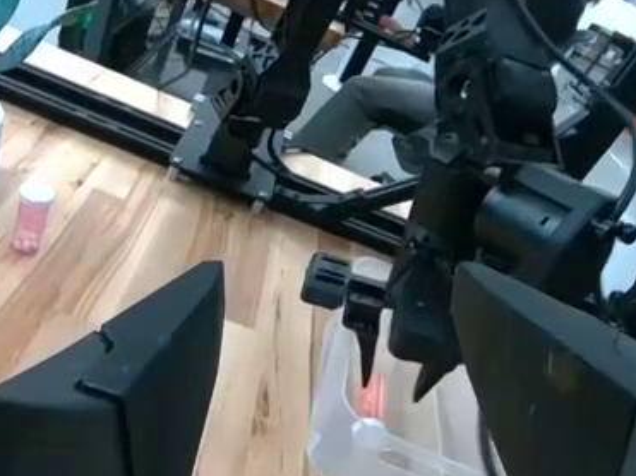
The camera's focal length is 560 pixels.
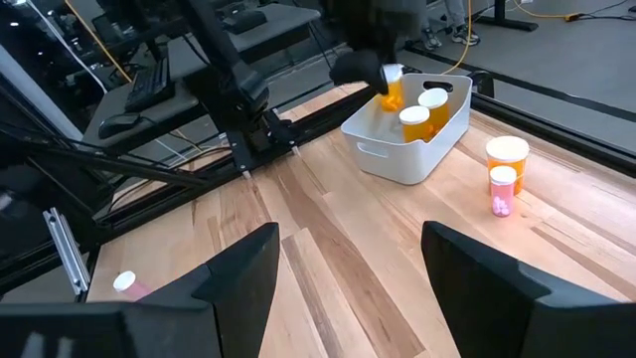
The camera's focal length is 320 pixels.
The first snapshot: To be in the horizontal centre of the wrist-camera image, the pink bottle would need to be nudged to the right.
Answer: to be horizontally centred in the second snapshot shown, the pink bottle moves left.
